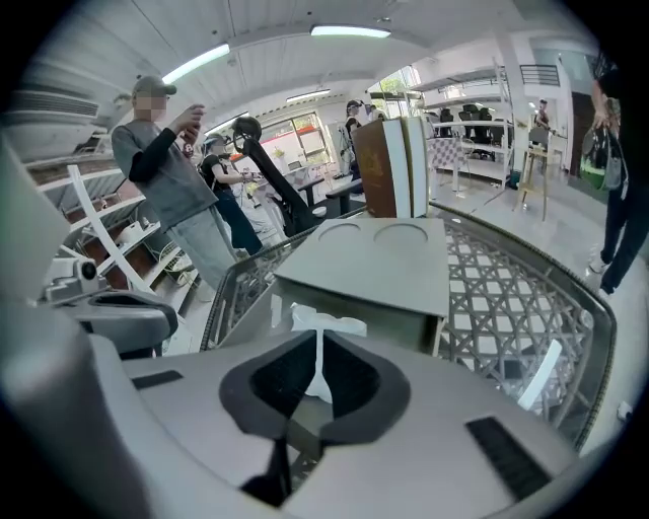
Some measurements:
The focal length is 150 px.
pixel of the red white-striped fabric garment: no red white-striped fabric garment visible
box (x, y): (x=375, y=269)
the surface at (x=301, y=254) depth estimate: 263 mm
